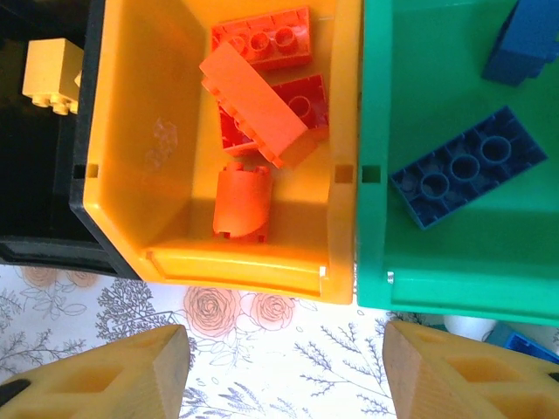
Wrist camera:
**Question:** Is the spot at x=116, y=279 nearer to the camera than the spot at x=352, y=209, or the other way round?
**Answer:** The spot at x=352, y=209

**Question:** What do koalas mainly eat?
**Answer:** Eucalyptus leaves

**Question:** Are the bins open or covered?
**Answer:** The bins are open at the top.

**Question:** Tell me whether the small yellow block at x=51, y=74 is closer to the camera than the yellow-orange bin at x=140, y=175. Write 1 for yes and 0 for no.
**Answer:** 0

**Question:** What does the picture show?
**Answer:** It shows toy building bricks sorted by colour into plastic bins, seen from above a gripper.

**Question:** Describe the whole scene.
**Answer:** Black, yellow-orange and green bins stand side by side on a white surface with a floral pattern. They hold yellow, red-orange and blue toy bricks respectively. Two tan gripper fingers reach in from the bottom of the view.

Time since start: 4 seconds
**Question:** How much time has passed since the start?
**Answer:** 4 seconds have passed since the start.

